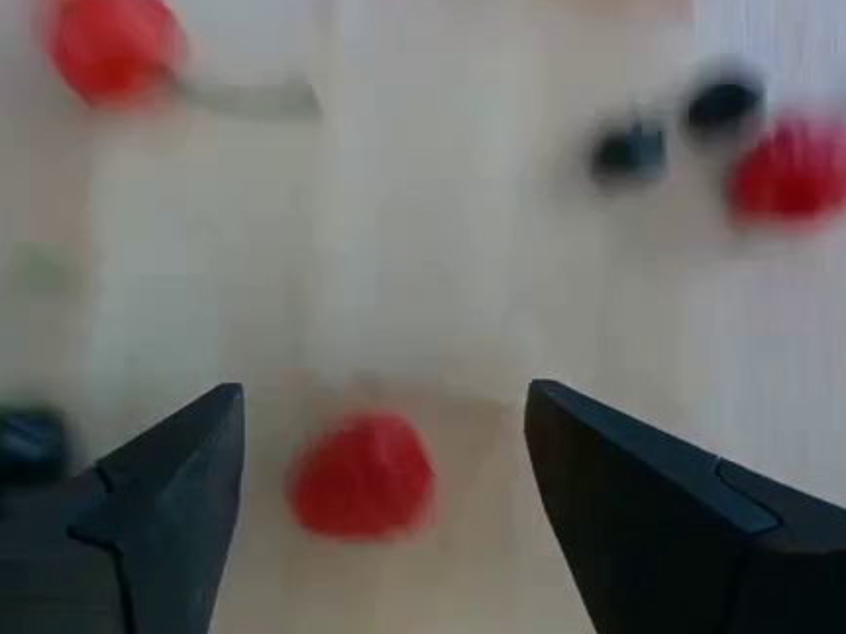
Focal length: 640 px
<question>which one's actually smaller, the dark berry @ <0, 448> or the red berry @ <360, 474>?</question>
<answer>the dark berry</answer>
<question>In the wrist camera's frame, what's the left/right, up/down and forward/back translation from the red berry @ <360, 474> to the green stem @ <250, 101>? (in centimeters) Roughly is fine.</question>
<answer>left: 2 cm, up: 8 cm, forward: 2 cm</answer>
<question>Is the red berry @ <360, 474> found to the left or right of the dark berry @ <0, 448> in this wrist-cam image?</question>
<answer>right</answer>
